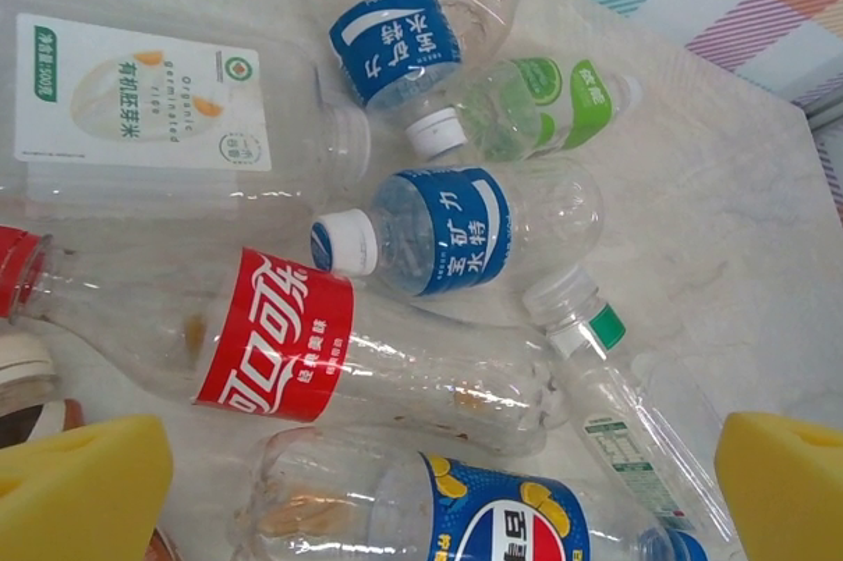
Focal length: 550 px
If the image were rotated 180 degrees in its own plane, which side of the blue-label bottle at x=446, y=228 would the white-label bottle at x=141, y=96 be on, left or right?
right
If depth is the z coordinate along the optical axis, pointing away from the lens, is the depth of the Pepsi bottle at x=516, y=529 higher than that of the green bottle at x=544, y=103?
no
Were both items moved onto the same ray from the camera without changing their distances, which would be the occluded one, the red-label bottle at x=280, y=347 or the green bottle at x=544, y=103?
the green bottle
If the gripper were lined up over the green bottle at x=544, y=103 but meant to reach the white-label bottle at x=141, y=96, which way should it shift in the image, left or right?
left
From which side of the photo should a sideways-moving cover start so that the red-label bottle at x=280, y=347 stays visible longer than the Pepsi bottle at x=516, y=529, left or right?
right
